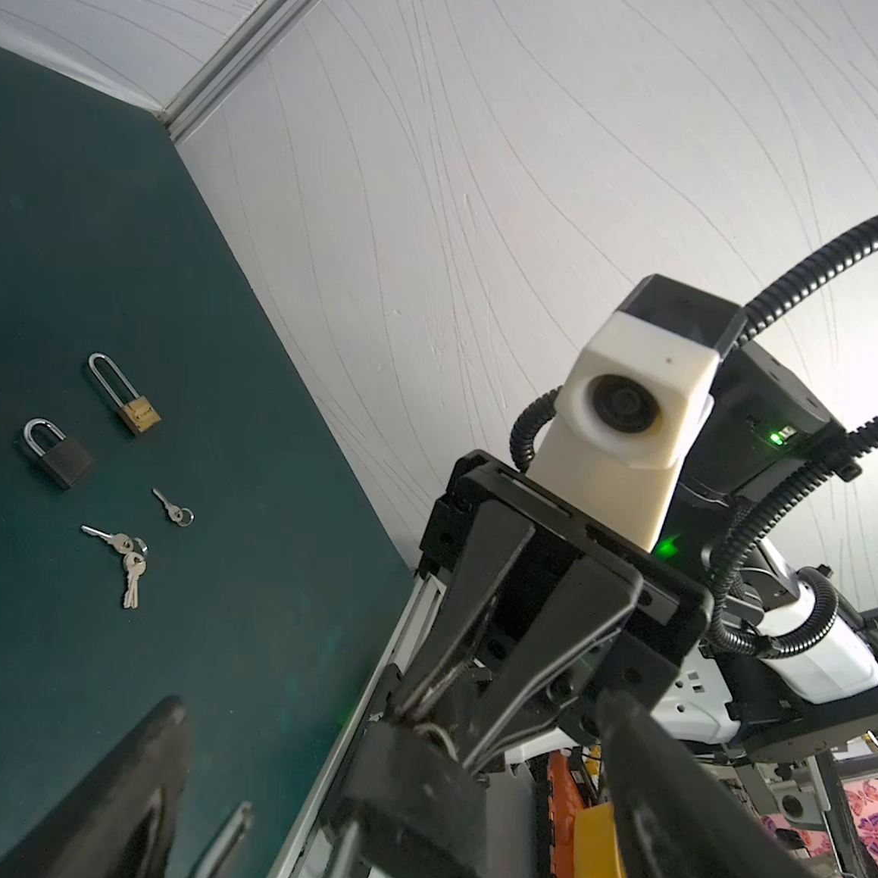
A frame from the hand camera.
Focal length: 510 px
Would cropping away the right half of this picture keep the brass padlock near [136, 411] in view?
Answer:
Yes
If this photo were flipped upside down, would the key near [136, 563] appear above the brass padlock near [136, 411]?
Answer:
Yes
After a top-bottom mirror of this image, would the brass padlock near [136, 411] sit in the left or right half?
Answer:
Left
